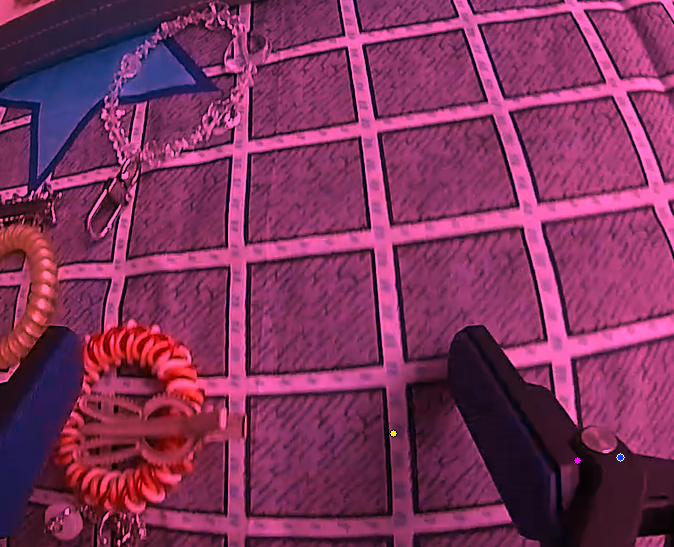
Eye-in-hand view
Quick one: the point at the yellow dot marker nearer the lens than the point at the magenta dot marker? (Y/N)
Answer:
N
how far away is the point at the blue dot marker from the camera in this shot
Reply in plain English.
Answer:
Roughly 7.3 cm from the viewpoint.
